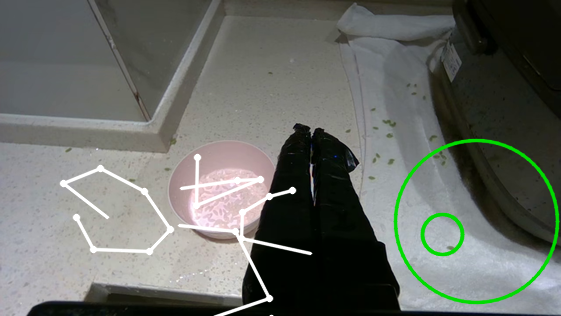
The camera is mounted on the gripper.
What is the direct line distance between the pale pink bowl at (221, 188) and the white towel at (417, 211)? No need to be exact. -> approx 238 mm
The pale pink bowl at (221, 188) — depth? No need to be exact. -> The depth is 358 mm.
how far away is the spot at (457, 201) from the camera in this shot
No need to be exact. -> Approximately 353 mm.
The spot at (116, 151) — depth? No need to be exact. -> 395 mm from the camera.
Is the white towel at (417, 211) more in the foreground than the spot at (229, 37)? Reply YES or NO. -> YES
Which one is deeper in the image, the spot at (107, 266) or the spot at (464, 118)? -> The spot at (464, 118) is farther.
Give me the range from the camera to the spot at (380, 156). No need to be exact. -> Approximately 394 mm.
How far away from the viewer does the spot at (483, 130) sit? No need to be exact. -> About 326 mm.
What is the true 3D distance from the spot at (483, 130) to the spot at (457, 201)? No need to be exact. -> Straight line: 89 mm.
